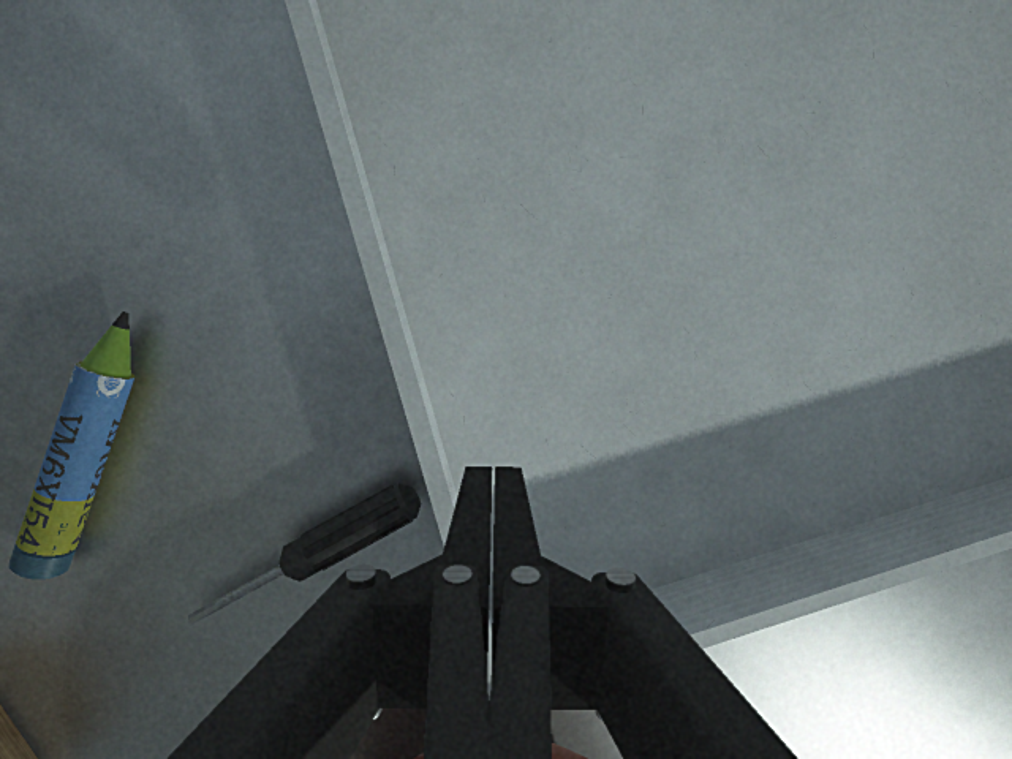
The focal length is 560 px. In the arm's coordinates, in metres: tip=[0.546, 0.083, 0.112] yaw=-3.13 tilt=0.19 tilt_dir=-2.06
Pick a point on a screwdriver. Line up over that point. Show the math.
Screwdriver: pixel (332, 541)
Spot straight below the gripper: (478, 450)
Gap right in the image ≈ -0.046 m
Gap up in the image ≈ -0.026 m
Image right, in the arm's axes = (cos(yaw), sin(yaw)) = (cos(-3.13), sin(-3.13)) = (-1.000, -0.012)
Image up, in the arm's axes = (-sin(yaw), cos(yaw)) = (0.012, -1.000)
Move = gap right × image right + gap up × image up = -0.046 × (-1.000, -0.012) + (-0.026) × (0.012, -1.000) = (0.046, 0.027) m
Goal = tip + move = (0.546, 0.083) + (0.046, 0.027) = (0.592, 0.110) m
Length of the move = √(0.046² + 0.027²) = 0.053 m
Lined up before moving (within 0.02 m)? 0.053 ≥ 0.02, so no
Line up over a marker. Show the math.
Marker: pixel (75, 457)
Spot straight below the gripper: (478, 450)
Gap right in the image ≈ -0.121 m
Gap up in the image ≈ 0.001 m
Image right, in the arm's axes = (cos(yaw), sin(yaw)) = (cos(-3.13), sin(-3.13)) = (-1.000, -0.012)
Image up, in the arm's axes = (-sin(yaw), cos(yaw)) = (0.012, -1.000)
Move = gap right × image right + gap up × image up = -0.121 × (-1.000, -0.012) + 0.001 × (0.012, -1.000) = (0.121, 0.000) m
Goal = tip + move = (0.546, 0.083) + (0.121, 0.000) = (0.667, 0.083) m
Length of the move = √(0.121² + 0.000²) = 0.121 m
Lined up before moving (within 0.02 m)? 0.121 ≥ 0.02, so no
